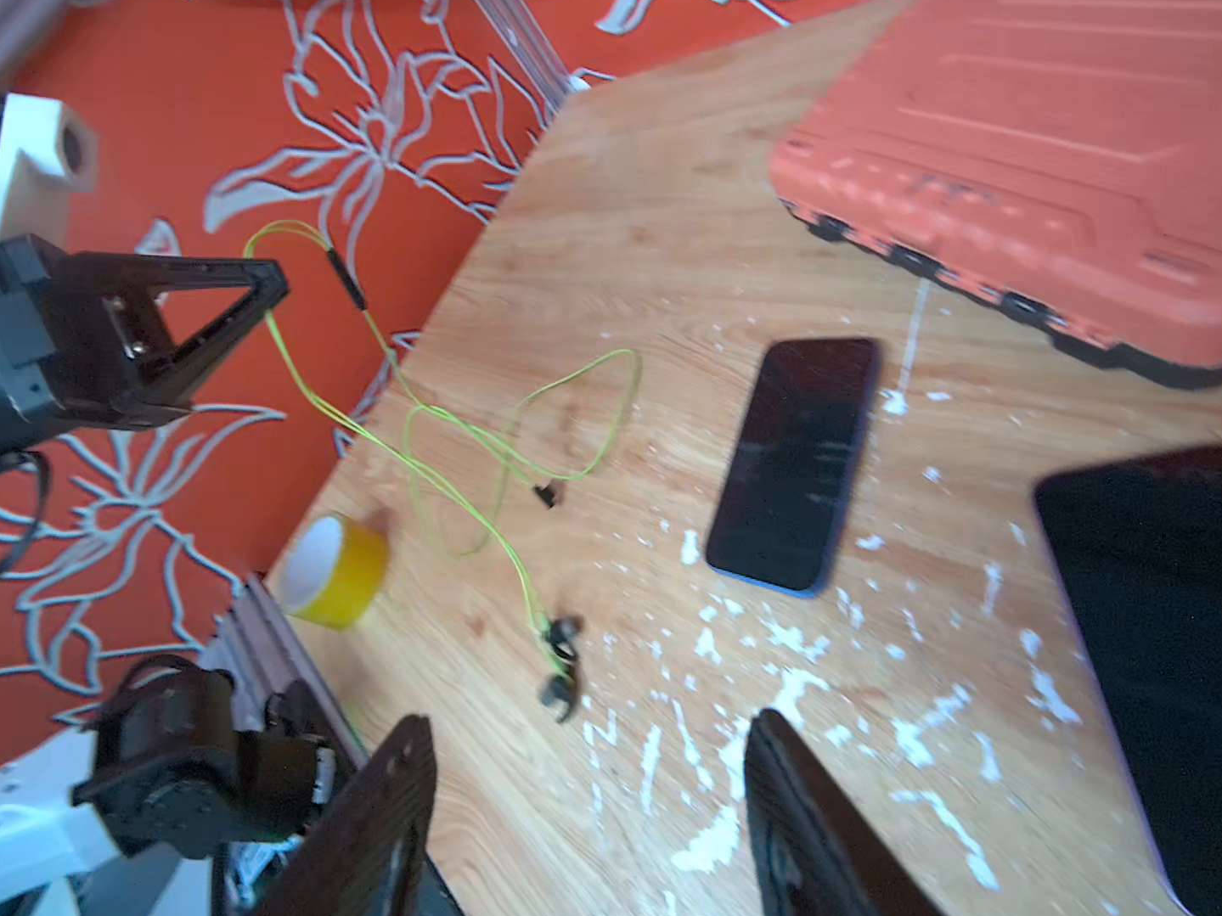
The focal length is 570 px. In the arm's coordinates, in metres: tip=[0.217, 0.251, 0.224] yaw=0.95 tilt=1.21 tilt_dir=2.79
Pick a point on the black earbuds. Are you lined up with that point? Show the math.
Black earbuds: pixel (560, 662)
Spot straight below the gripper: (899, 836)
Gap right in the image ≈ -0.176 m
Gap up in the image ≈ 0.091 m
Image right, in the arm's axes = (cos(yaw), sin(yaw)) = (cos(0.95), sin(0.95)) = (0.582, 0.813)
Image up, in the arm's axes = (-sin(yaw), cos(yaw)) = (-0.813, 0.582)
Move = gap right · image right + gap up · image up = -0.176 · (0.582, 0.813) + 0.091 · (-0.813, 0.582) = (-0.176, -0.090) m
Target = tip + move = (0.217, 0.251) + (-0.176, -0.090) = (0.041, 0.161) m
Distance to move = √((-0.176)² + (-0.090)²) = 0.198 m
Lined up (within 0.02 m)? 0.198 ≥ 0.02, so no
